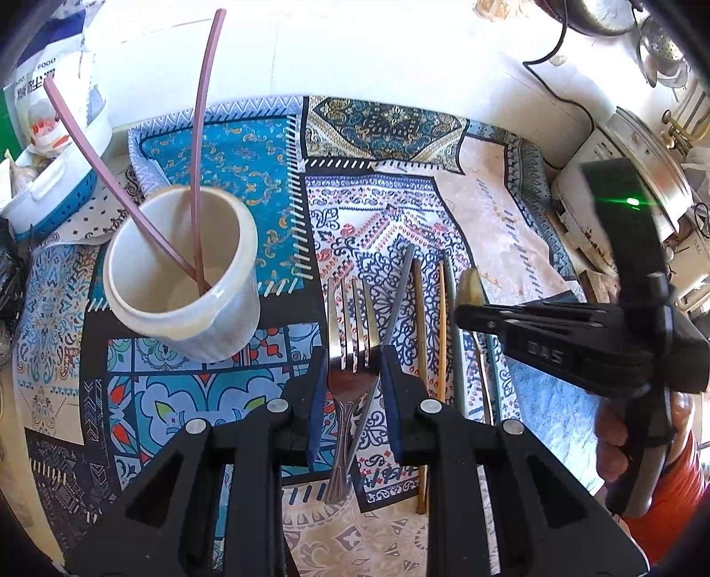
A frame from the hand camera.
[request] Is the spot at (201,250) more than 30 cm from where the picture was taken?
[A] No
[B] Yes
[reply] A
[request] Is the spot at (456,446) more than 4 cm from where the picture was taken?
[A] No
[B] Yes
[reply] B
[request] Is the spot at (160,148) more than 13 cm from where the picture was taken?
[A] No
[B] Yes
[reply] B
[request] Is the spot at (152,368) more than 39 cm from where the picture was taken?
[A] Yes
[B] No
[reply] B
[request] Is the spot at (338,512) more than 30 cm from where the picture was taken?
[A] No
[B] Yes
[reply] A
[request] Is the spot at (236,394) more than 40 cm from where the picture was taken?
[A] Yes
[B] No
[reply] B
